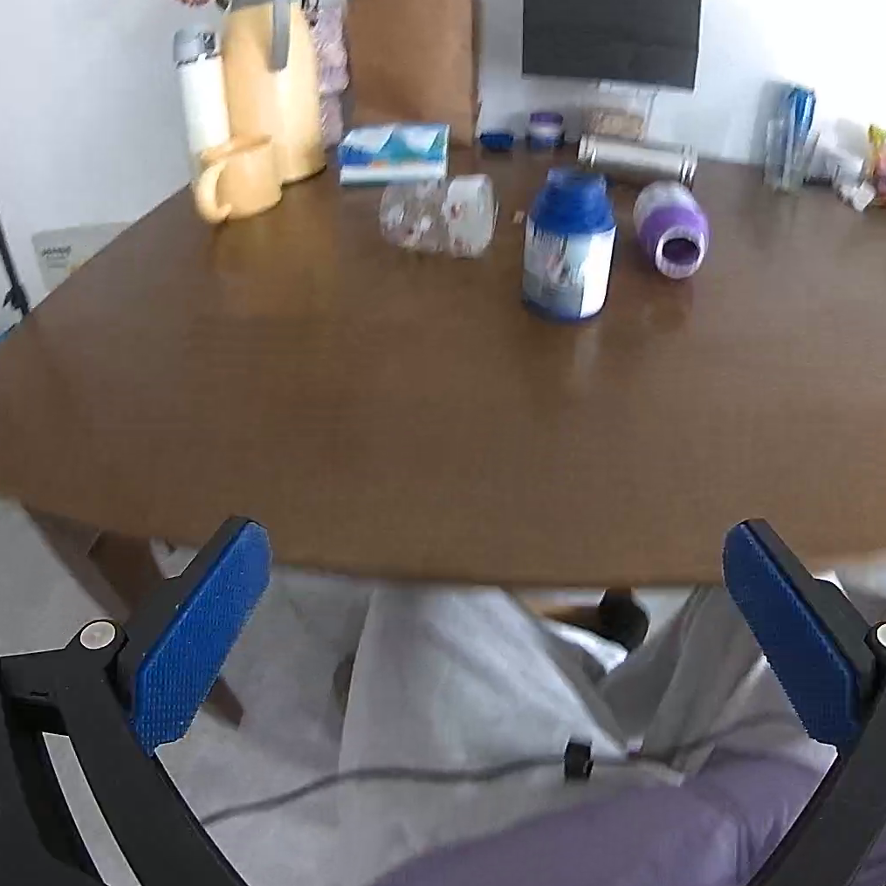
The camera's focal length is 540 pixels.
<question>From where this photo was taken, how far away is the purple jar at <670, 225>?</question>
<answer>About 42.2 centimetres.</answer>
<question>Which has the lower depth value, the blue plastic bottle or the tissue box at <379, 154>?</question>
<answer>It looks like the blue plastic bottle is nearer.</answer>
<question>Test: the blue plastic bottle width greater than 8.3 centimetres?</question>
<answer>no</answer>
